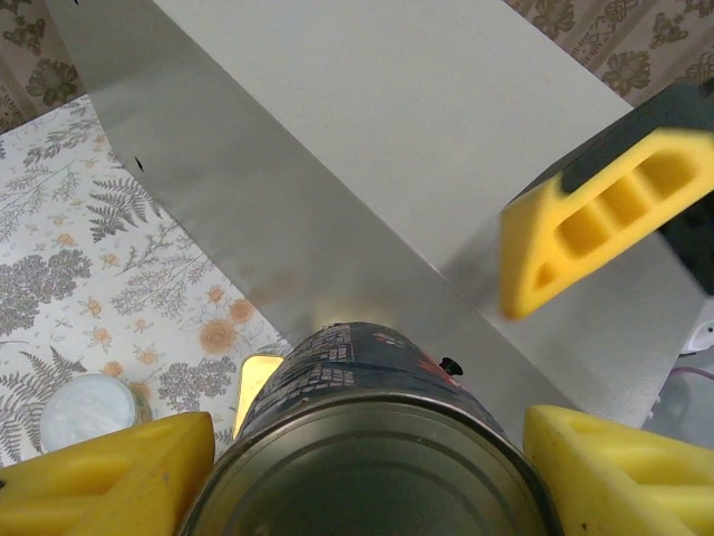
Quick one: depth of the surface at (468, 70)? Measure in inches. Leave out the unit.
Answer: 10.9
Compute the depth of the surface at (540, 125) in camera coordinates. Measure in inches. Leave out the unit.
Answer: 10.7
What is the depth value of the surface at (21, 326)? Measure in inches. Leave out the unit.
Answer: 18.7
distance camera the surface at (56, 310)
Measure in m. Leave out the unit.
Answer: 0.490
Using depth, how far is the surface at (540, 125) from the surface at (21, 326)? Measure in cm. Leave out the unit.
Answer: 55.1
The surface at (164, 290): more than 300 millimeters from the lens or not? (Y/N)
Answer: Y.
